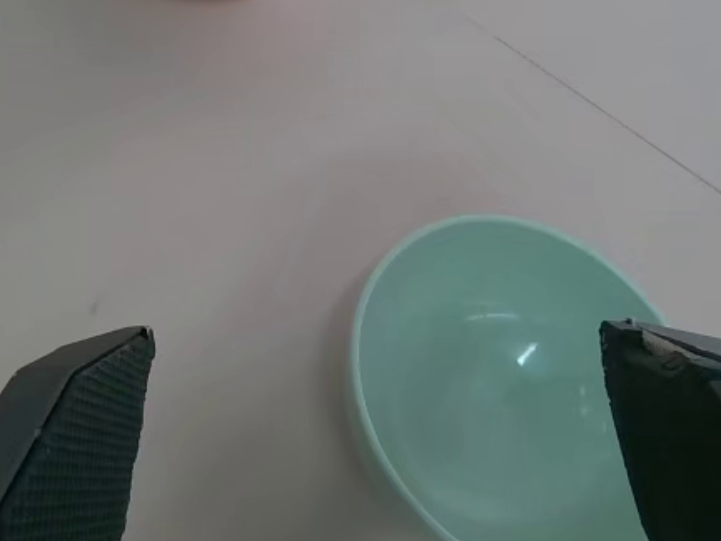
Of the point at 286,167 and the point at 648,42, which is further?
the point at 648,42

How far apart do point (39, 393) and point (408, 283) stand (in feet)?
0.613

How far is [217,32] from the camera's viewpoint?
333mm

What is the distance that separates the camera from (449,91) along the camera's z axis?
1.213 feet

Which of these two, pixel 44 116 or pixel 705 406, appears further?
pixel 44 116

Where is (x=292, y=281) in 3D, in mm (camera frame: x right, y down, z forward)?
(-28, 5, 274)

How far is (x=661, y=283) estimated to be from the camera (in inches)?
13.55

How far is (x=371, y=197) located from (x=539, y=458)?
136 millimetres

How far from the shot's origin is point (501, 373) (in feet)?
0.878

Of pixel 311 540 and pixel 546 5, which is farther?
pixel 546 5

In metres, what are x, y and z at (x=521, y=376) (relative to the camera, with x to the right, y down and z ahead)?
(0.064, 0.043, 0.268)

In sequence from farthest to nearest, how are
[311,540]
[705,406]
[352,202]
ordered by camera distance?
[352,202] → [311,540] → [705,406]

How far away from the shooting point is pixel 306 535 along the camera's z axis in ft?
0.729

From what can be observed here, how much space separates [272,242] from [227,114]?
0.239 ft

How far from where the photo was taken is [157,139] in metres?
0.288

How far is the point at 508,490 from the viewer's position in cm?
24.5

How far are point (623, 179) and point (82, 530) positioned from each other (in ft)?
1.192

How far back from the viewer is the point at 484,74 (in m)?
0.386

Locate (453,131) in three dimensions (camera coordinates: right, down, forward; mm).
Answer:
(49, -74, 354)

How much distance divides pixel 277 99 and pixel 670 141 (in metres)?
0.246

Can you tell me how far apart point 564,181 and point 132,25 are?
0.237 metres

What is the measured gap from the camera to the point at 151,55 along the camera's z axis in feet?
1.020

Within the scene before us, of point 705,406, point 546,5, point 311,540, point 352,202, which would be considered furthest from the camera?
point 546,5
